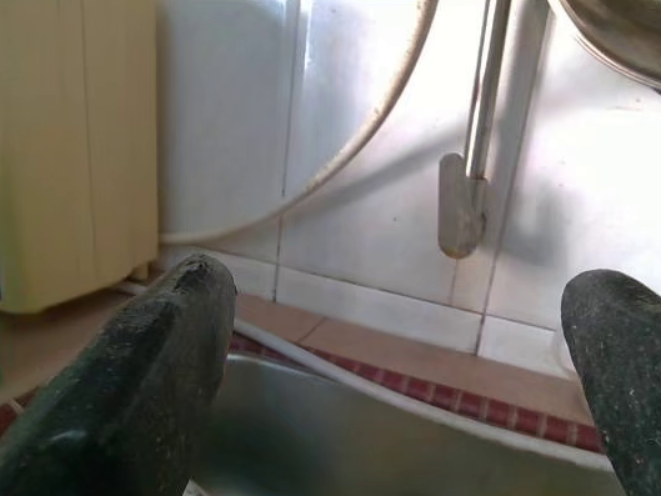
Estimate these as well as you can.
The tap seen at x=467, y=191 is at a depth of 323 millimetres.
The spot at pixel x=141, y=386 is at a depth of 61 millimetres.
The spot at pixel x=306, y=225 is at a depth of 450 millimetres.
The spot at pixel x=505, y=269 is at a depth of 393 millimetres.
The spot at pixel x=525, y=171 is at a depth of 371 millimetres.
The spot at pixel x=256, y=249 is at a depth of 474 millimetres.
The scene depth at the spot at pixel x=342, y=404 is 365 millimetres.
The Euclidean distance from the spot at pixel x=505, y=269 to the tap seen at x=467, y=191 measures 101 millimetres.
